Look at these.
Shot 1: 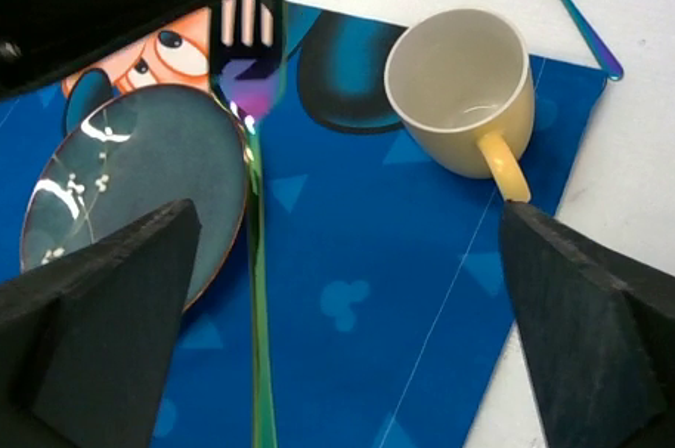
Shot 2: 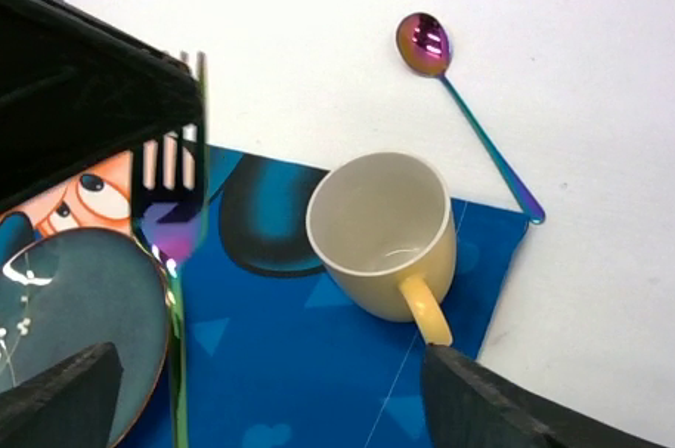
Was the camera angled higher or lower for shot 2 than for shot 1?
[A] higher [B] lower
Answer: [A]
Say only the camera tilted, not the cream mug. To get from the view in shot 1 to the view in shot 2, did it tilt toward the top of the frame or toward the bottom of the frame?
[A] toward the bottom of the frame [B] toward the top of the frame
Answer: [B]
